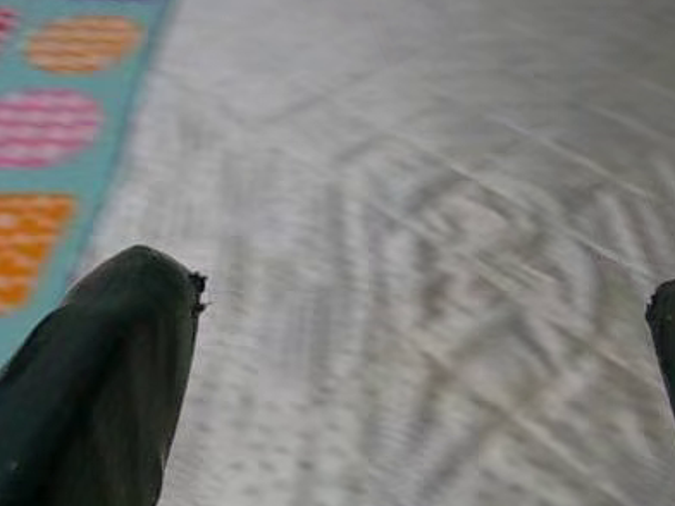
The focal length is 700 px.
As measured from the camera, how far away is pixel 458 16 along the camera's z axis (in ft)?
2.815

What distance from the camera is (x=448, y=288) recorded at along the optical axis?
1.762ft

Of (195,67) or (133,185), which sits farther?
(195,67)

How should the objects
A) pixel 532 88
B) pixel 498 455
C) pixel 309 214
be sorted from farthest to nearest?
pixel 532 88
pixel 309 214
pixel 498 455

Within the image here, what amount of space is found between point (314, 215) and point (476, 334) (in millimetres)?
173

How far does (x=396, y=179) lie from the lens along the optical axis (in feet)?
2.070

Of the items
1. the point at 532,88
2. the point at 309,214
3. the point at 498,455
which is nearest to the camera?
the point at 498,455

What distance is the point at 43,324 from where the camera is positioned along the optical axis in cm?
7.6

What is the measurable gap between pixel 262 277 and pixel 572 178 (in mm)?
304

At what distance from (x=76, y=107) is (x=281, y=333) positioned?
34.9 cm

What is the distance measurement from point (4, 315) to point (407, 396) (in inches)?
11.43

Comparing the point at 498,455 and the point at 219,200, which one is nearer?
the point at 498,455

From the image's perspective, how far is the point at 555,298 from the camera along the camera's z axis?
531 millimetres

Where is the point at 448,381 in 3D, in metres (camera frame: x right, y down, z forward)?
(0.076, 0.088, 0.475)

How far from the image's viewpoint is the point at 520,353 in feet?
1.617

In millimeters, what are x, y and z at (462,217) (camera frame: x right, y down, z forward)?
(107, -29, 595)

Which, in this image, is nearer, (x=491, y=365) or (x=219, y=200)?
(x=491, y=365)

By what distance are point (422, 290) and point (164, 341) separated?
0.457 m

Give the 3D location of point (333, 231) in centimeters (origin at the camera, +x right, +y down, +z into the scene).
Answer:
(-0.3, -1.7, 58.1)

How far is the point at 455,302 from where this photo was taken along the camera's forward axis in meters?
0.527

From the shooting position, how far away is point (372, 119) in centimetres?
69.7

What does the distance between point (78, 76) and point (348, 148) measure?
0.979 ft

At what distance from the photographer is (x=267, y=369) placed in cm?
47.9
